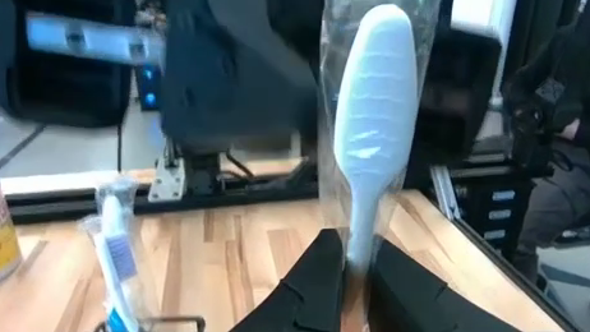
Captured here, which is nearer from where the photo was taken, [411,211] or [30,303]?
[30,303]

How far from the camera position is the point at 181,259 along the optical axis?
1.783ft

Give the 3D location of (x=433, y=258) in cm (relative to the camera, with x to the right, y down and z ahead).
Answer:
(18.1, 12.1, 52.9)

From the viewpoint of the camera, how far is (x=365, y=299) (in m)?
0.090

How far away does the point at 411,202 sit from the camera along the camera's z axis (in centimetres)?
68.0

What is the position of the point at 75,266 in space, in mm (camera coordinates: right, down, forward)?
(-276, 127, 528)

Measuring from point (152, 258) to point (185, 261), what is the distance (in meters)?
0.044

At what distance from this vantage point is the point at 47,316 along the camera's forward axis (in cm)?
44.6

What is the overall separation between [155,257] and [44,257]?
144 millimetres

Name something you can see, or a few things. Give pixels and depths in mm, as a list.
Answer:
- table [462, 261]: 527 mm

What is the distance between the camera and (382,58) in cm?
7.9

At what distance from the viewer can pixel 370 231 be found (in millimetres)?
86

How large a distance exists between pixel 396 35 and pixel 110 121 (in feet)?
0.456

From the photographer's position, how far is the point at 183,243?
580 millimetres

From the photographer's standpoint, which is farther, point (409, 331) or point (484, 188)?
point (484, 188)

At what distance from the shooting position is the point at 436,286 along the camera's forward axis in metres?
0.073

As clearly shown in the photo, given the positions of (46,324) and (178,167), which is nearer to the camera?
(46,324)

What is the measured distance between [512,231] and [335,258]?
34.27 inches
